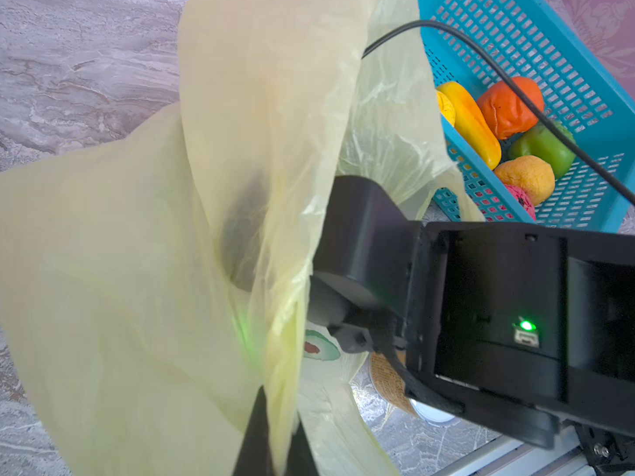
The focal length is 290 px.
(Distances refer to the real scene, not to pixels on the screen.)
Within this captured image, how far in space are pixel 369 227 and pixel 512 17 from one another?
0.472 metres

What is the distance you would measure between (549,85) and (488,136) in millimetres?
127

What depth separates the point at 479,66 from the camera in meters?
0.468

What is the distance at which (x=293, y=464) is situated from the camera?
65 mm

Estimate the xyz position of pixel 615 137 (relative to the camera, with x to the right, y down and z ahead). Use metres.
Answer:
(0.375, -0.121, 0.433)

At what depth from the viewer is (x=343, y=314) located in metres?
0.139

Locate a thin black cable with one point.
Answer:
(423,22)

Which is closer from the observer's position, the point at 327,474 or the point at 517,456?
the point at 327,474

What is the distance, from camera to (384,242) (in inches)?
4.37

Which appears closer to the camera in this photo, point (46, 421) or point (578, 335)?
point (578, 335)

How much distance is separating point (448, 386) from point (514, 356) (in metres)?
0.029

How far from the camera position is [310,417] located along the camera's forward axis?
0.282m

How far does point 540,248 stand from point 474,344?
0.154 ft

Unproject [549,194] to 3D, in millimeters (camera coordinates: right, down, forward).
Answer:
(281, -51, 407)

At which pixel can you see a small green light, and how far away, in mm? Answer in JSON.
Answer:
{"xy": [526, 324], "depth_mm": 130}

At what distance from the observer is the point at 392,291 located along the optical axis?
4.64 inches

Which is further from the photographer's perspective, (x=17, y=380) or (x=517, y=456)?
(x=517, y=456)

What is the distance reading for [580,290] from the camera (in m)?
0.130

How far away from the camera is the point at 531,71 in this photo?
44.1 centimetres
